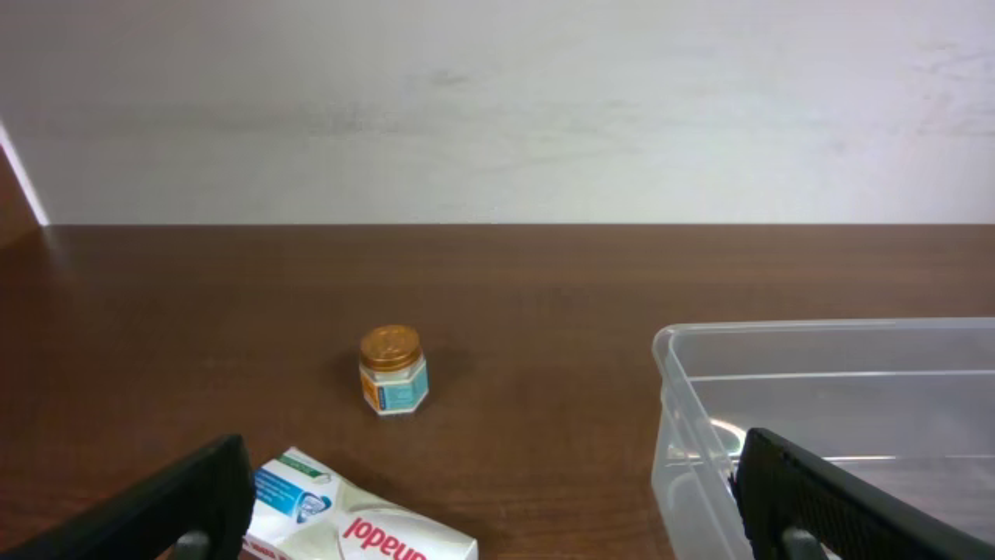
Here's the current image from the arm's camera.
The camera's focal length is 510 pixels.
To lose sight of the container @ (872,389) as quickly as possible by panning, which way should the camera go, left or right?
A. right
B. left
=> B
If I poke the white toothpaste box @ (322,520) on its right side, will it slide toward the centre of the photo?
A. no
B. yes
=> A
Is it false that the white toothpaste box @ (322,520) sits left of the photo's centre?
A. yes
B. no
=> B
